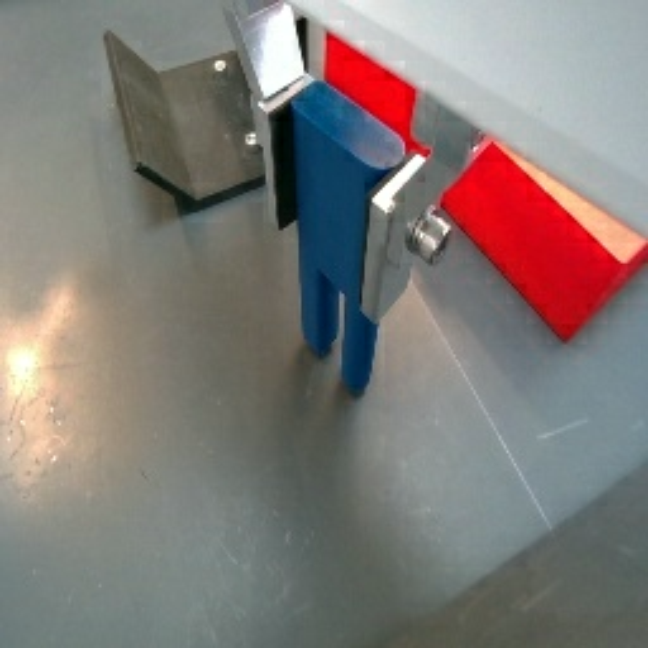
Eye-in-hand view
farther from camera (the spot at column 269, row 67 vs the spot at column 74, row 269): the spot at column 74, row 269
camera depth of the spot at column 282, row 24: 118 mm
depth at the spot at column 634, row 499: 162 mm
